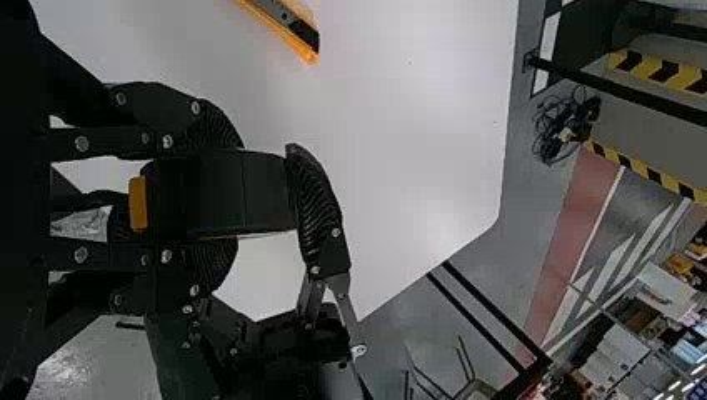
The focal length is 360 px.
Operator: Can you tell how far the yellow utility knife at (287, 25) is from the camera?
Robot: Approximately 0.351 metres
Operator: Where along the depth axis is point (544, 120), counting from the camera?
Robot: Approximately 2.215 metres
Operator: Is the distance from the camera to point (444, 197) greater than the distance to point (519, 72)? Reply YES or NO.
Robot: NO
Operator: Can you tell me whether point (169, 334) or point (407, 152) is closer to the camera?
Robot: Point (169, 334)
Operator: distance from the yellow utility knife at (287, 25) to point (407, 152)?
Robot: Approximately 0.280 metres
